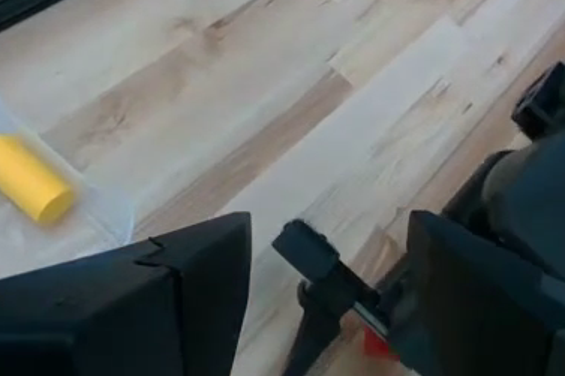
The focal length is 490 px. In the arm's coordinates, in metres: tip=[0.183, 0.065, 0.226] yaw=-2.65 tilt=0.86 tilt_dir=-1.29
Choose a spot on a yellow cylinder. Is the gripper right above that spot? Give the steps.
Yellow cylinder: pixel (26, 180)
Spot straight below the gripper: (215, 346)
Gap right in the picture ≈ -0.131 m
Gap up in the picture ≈ 0.093 m
Picture right, in the arm's axes = (cos(yaw), sin(yaw)) = (cos(-2.65), sin(-2.65)) = (-0.882, -0.472)
Picture up, in the arm's axes = (-sin(yaw), cos(yaw)) = (0.472, -0.882)
Move = gap right * picture right + gap up * picture up = -0.131 * (-0.882, -0.472) + 0.093 * (0.472, -0.882) = (0.159, -0.020) m
New position = tip + move = (0.183, 0.065) + (0.159, -0.020) = (0.342, 0.045) m
Length of the move = sqrt(0.159^2 + (-0.020)^2) = 0.160 m
Lined up (within 0.02 m)? 0.160 >= 0.02, so no
